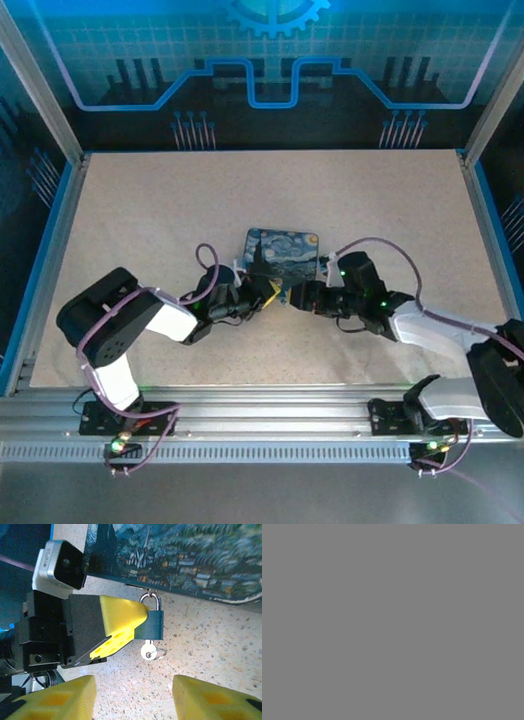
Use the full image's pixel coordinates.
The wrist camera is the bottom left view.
Q: Left of the end effector or right of it, where's the key at (147, 650)?
(A) left
(B) right
A: B
Q: Which way is the padlock at (152, 626) from the fingertips, left or right, and how far?
A: right 1.5 centimeters
Q: Need the vertical delta between the gripper's pointing axis and the padlock at (152, 626) in gripper coordinates.
A: up 1.2 centimeters
Q: In the image from the wrist camera, what shift lines the gripper up on the box at (184, 557)?
(A) left 2.6 centimeters and down 6.7 centimeters
(B) right 2.6 centimeters and up 6.7 centimeters
(C) right 2.6 centimeters and down 6.7 centimeters
(D) left 2.6 centimeters and up 6.7 centimeters
A: B
